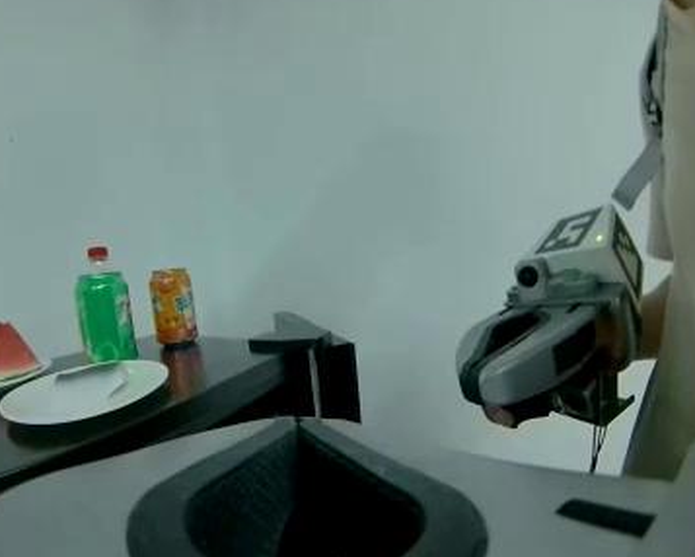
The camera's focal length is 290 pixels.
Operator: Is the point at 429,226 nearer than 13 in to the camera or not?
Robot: No
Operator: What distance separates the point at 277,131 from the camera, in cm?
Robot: 70.4
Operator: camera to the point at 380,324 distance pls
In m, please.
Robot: 0.701
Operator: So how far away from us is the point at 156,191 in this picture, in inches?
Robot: 24.4
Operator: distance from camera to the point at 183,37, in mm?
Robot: 673
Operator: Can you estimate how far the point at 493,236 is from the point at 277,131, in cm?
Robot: 59.0
